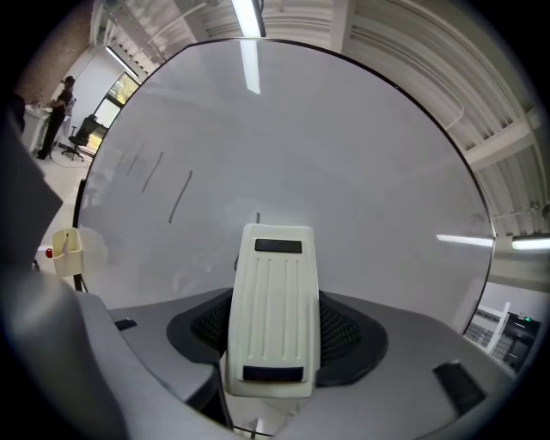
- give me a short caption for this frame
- Wrist view of a gripper at a marked whiteboard
- camera to point 388,184 distance pls
Answer in a sentence.
- I'd say 11.7 centimetres.
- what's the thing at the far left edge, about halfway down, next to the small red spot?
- It's a small cream-colored open holder or cup with something sticking out of it.
- What distance separates the eraser at 270,305 from the camera? Tell me briefly.
- 7.1 centimetres from the camera.
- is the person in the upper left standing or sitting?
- standing
